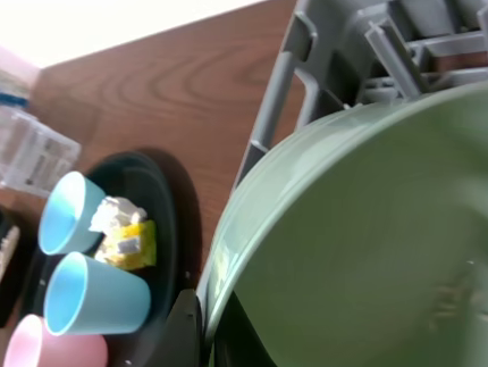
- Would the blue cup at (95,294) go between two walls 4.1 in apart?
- yes
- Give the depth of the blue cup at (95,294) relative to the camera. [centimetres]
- 33.0 cm
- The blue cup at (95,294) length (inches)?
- 4.1 in
